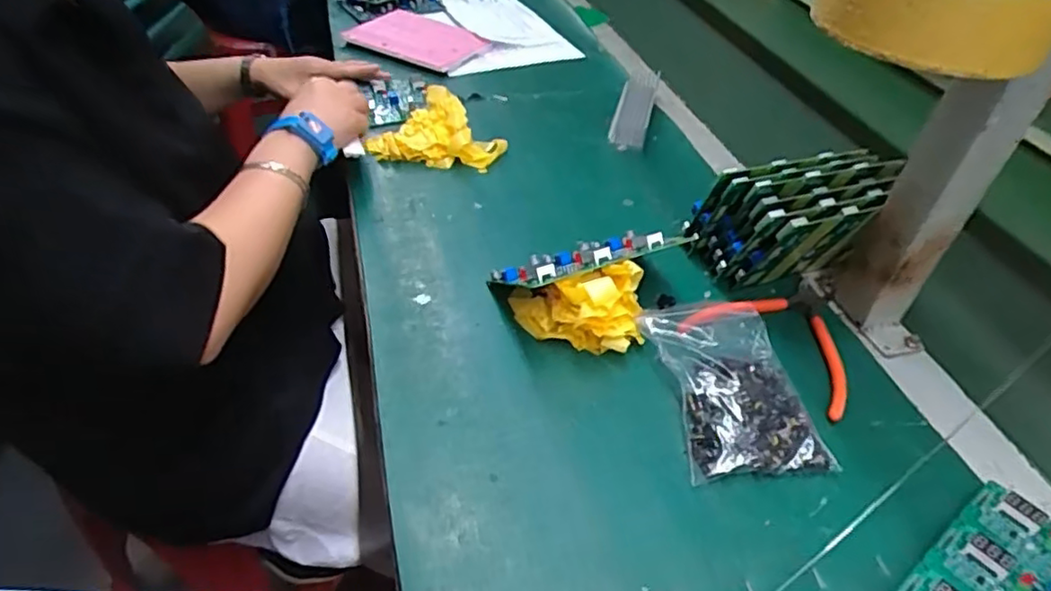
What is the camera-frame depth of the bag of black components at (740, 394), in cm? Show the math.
Edges: (706, 303), (763, 475)
Real size across the line of sight ≈ 13.4 cm
Size in the image = √((763 − 706)² + (475 − 303)²) = 181 px
Focal length ≈ 640 px
Depth = focal length × real size ÷ size in the image = 640 × 13.4 ÷ 181 = 47.4 cm
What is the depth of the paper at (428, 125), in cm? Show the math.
Edges: (364, 143), (508, 143)
Real size across the line of sight ≈ 15.7 cm
Size in the image = 508 − 364 = 144 px
Depth = focal length × real size ÷ size in the image = 640 × 15.7 ÷ 144 = 69.8 cm
